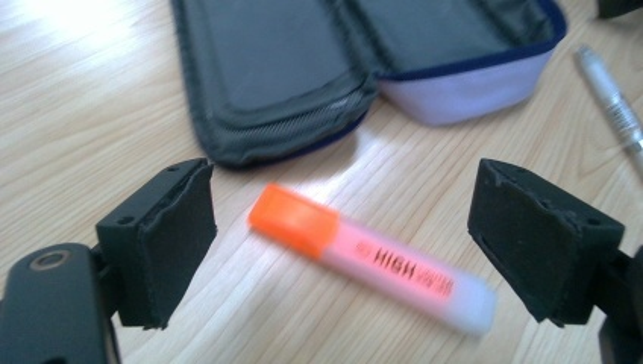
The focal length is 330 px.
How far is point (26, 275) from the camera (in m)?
0.06
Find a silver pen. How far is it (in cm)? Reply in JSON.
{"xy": [619, 112], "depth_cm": 22.0}
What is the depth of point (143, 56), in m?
0.21
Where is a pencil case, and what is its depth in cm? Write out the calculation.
Pixel: (291, 62)
Edges: (185, 83), (536, 83)
Span in the image = 536 - 185 = 351 px
Actual span ≈ 21.5 cm
Distance from the camera = focal length · actual span / span in the image = 330 · 21.5 / 351 = 20.2 cm
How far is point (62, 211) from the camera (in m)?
0.16
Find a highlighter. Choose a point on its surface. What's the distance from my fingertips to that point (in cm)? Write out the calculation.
Where the fingertips would meet: pixel (350, 188), depth ≈ 11.2 cm
Highlighter: pixel (445, 291), depth ≈ 14.6 cm
Ahead = object depth - fingertip depth = 14.6 - 11.2 = 3.4 cm
Right of the fingertips ≈ 4.5 cm
Down from the fingertips ≈ 4.7 cm
Total distance = √(ahead² + right² + down²) = √(3.4² + 4.5² + 4.7²) = 7.3 cm
